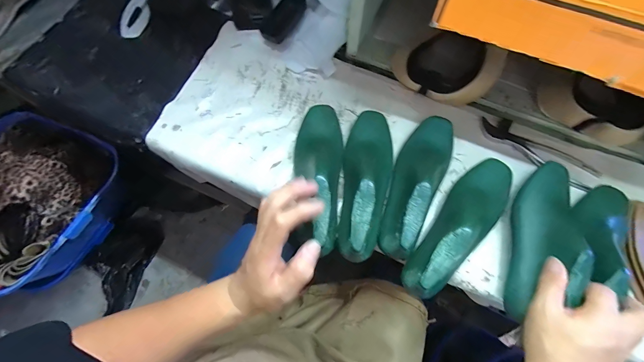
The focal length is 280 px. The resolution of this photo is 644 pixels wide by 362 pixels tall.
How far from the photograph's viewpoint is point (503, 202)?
41.6 centimetres

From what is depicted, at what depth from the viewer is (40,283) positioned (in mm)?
844

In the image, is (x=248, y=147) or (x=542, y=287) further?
(x=248, y=147)

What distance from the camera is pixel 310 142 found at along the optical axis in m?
0.428

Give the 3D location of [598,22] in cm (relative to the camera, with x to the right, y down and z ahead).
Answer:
(29.5, -16.9, 29.8)

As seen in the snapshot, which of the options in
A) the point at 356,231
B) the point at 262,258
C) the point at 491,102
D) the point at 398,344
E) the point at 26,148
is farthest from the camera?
the point at 26,148

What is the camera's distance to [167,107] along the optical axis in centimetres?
49.2

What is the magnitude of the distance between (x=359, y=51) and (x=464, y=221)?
1.167ft

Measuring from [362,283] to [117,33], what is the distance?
68.7 cm

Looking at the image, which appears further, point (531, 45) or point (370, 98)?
point (370, 98)

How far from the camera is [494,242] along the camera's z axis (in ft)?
1.357

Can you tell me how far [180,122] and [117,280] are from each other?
33.14 inches

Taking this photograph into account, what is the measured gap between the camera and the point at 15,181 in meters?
0.713

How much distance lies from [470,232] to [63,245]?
1.024 metres

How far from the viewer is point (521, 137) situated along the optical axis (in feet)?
1.535

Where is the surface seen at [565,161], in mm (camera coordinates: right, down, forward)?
(399, -32, 458)

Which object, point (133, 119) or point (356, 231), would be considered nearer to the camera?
point (356, 231)

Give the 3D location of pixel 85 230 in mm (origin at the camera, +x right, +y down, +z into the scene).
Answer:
(-703, 147, 834)

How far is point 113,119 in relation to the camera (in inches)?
23.93

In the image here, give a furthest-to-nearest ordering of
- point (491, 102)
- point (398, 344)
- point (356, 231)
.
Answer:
point (491, 102)
point (398, 344)
point (356, 231)

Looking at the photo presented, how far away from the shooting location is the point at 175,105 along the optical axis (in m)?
0.496

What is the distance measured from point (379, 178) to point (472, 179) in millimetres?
149

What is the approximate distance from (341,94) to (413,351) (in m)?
0.444
